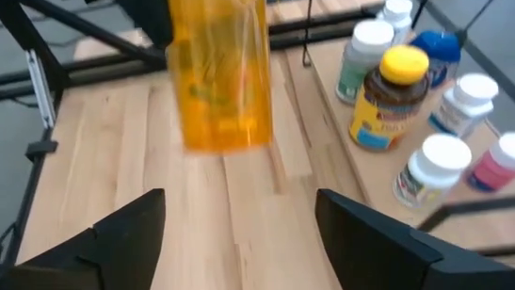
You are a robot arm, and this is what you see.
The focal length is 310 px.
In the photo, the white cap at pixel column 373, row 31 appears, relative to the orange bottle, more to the right.
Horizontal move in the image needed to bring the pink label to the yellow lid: left.
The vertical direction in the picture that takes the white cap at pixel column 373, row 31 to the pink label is down.
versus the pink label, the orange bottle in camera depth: closer
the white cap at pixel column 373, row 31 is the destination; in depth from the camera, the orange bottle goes farther
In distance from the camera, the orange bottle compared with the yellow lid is closer.
